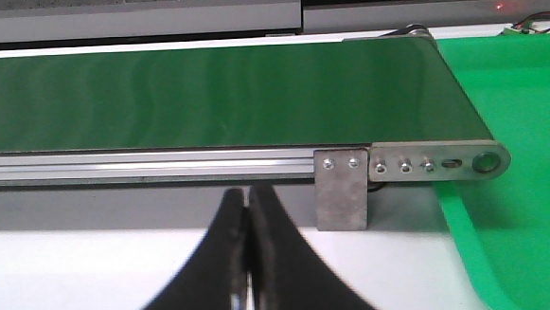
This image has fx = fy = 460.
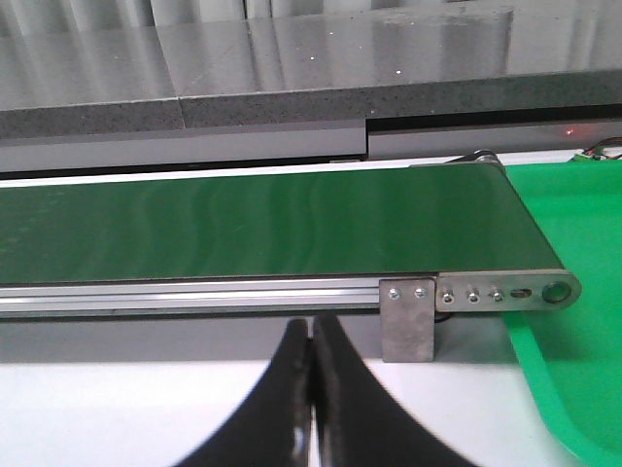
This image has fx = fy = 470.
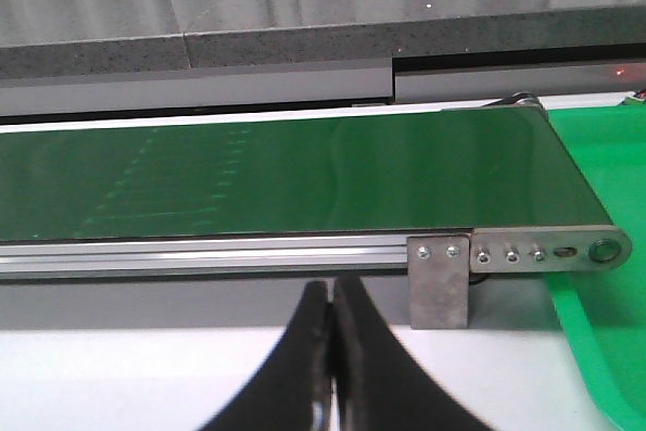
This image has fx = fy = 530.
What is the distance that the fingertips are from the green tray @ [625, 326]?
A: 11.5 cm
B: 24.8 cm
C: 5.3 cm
B

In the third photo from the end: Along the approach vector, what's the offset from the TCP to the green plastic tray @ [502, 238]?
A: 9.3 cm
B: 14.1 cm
B

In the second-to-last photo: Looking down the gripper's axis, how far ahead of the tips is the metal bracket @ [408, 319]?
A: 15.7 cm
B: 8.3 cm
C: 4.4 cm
A

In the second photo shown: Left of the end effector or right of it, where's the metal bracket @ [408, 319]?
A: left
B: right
B

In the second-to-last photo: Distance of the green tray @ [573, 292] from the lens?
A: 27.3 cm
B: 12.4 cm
A

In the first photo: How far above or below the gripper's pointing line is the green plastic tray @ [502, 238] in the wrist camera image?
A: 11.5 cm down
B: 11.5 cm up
A

